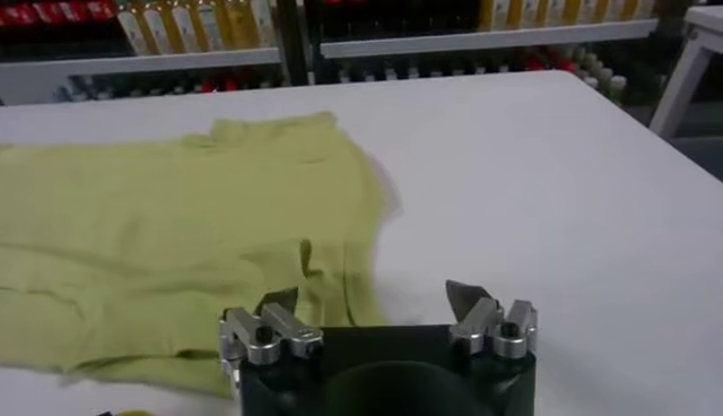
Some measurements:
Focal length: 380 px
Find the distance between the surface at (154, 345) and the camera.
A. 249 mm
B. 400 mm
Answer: A.
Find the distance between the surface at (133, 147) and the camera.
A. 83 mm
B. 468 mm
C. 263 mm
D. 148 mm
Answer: B.
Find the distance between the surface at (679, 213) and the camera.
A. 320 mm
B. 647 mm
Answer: A.
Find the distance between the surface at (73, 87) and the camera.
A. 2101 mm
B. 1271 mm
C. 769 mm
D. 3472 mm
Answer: B.
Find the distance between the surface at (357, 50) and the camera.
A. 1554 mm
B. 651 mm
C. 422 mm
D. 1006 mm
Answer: D.
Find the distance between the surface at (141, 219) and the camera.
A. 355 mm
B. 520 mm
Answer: A.
